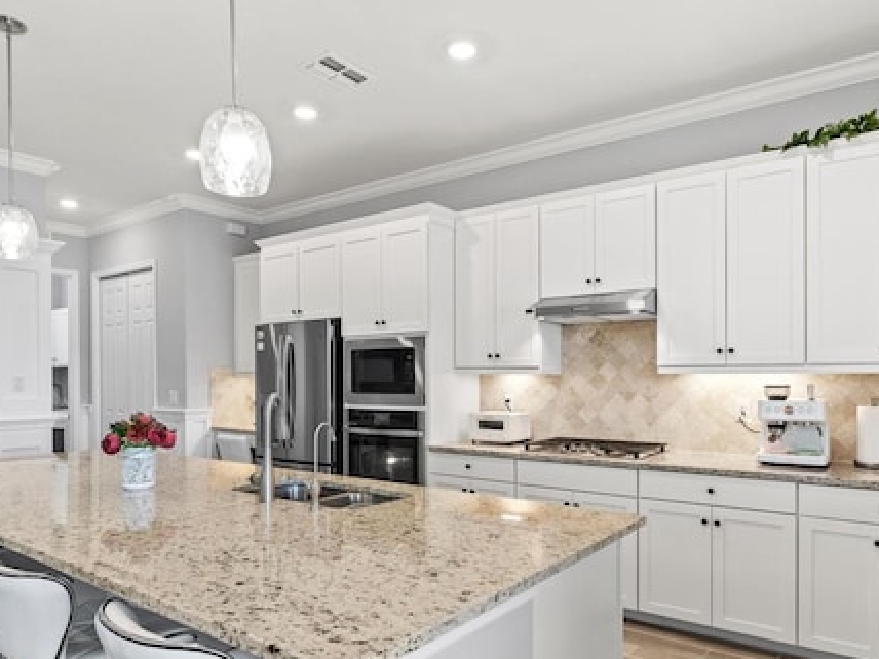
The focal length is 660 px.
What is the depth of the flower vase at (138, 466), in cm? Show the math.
Endpoints: (137, 446), (137, 490)
Real size ~ 17.6 cm
Size in pixels = 490 - 446 = 44 px
Distance = focal length * real size / size in pixels = 660 * 17.6 / 44 = 264.0 cm
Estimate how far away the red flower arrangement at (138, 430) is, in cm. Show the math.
Endpoints: (100, 442), (176, 434)
Real size ~ 30.9 cm
Size in pixels = sqrt((176 - 100)**2 + (442 - 434)**2) = 76 px
Distance = focal length * real size / size in pixels = 660 * 30.9 / 76 = 268.3 cm
